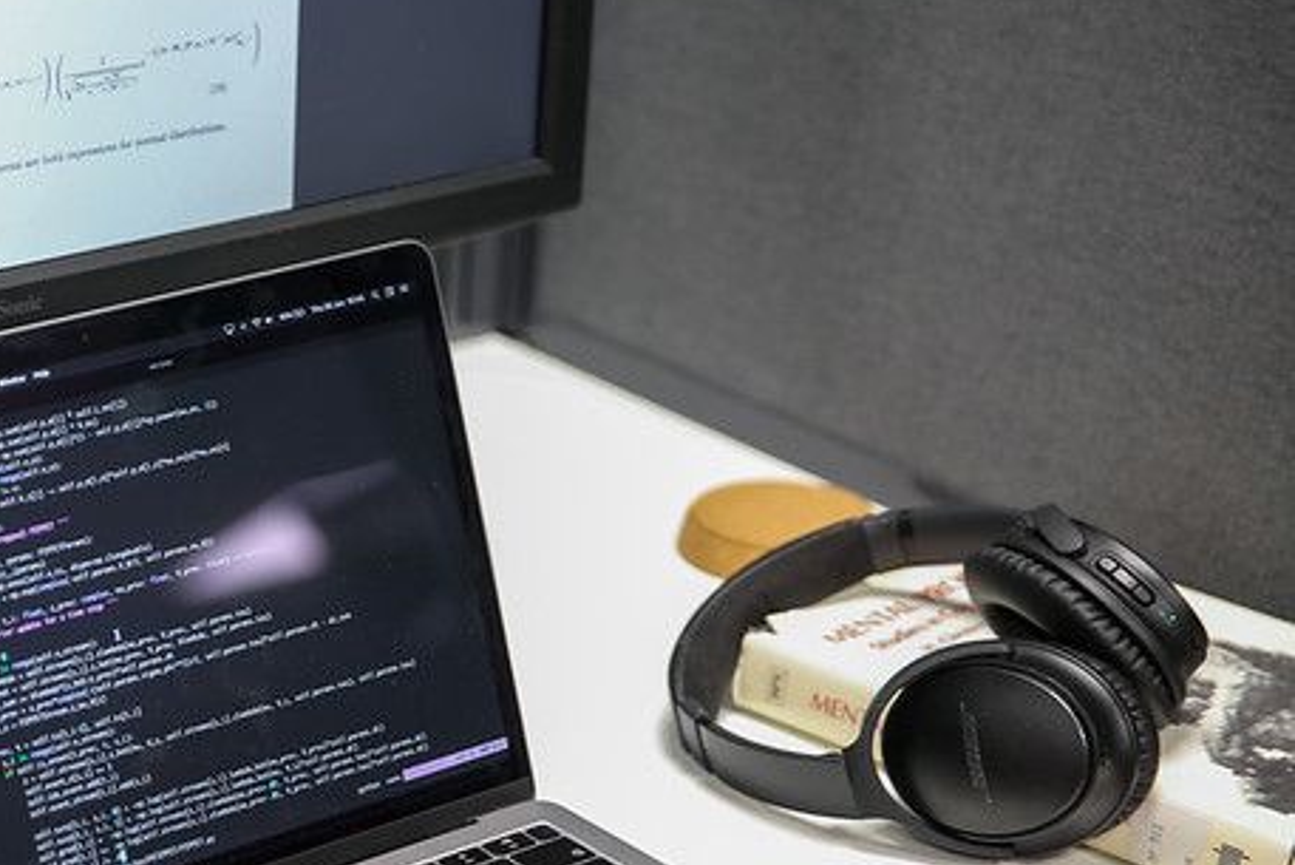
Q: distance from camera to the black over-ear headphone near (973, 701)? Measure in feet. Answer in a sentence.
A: The range from the camera to the black over-ear headphone near (973, 701) is 4 feet.
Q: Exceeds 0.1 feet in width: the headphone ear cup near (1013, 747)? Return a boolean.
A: True
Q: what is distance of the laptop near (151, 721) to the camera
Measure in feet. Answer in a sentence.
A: The camera depth at the laptop near (151, 721) is 4 feet.
